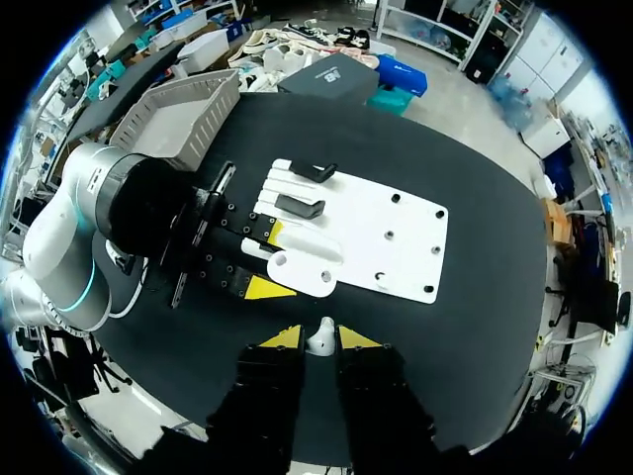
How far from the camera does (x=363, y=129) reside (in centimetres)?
33.7

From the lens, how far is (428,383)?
10.15 inches

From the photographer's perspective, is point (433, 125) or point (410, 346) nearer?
point (410, 346)

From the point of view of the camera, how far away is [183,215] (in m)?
0.143

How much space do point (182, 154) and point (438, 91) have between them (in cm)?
223.9

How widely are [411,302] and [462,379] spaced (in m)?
0.199

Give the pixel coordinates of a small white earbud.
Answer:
(320, 335)

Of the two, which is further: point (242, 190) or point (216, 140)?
point (216, 140)

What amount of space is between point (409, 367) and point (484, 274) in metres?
0.208

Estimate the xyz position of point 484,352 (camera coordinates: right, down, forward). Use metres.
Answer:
(0.304, 0.194, 0.263)

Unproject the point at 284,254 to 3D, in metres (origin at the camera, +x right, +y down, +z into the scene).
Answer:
(-0.026, 0.004, 0.146)

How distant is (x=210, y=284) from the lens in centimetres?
14.3

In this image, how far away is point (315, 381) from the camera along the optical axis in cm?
26.3

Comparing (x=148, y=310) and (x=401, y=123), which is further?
(x=401, y=123)

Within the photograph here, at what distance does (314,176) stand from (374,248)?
135 millimetres

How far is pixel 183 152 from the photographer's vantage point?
10.21 inches

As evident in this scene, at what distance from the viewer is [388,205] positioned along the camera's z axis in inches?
11.80

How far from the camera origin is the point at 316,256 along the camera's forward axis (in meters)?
0.146
